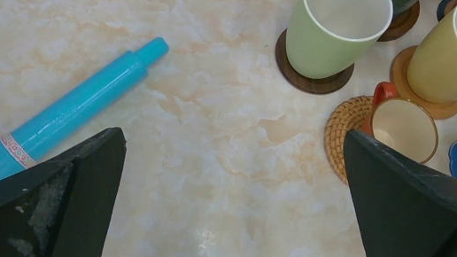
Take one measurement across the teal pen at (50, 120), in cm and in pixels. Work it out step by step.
Real span ≈ 3.2 cm
Edge pixels: (43, 109), (63, 139)
Apparent span = √((63 - 43)² + (139 - 109)²) = 36 px
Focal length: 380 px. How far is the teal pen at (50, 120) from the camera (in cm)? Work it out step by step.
Distance = focal length · real span / apparent span = 380 · 3.2 / 36 = 33.8 cm
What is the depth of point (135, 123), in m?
0.380
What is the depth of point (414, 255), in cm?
9.1
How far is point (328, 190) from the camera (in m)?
0.375
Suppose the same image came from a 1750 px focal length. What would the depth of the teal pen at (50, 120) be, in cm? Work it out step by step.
Distance = focal length · real span / apparent span = 1750 · 3.2 / 36 = 155.6 cm
